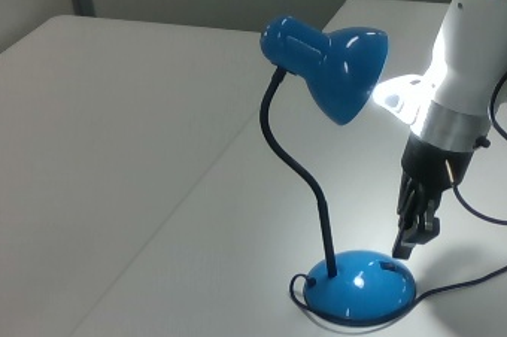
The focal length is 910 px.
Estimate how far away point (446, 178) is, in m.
1.003
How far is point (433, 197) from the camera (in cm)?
101.8
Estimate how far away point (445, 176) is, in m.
1.001
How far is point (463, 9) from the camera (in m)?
0.895
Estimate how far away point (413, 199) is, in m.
1.041
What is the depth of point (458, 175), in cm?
100.7
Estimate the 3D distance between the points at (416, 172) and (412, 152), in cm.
2.2
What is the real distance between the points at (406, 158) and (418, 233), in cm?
8.5
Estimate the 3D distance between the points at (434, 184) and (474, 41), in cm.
17.5
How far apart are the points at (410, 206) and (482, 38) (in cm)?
22.8
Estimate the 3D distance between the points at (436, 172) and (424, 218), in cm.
5.8
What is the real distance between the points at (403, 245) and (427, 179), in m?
0.113
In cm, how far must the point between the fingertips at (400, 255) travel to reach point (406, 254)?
1.8
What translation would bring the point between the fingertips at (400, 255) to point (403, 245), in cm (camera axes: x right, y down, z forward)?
0.0, -1.3, -2.8
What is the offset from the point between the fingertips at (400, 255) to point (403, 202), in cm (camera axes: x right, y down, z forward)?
-0.2, -6.4, -4.4
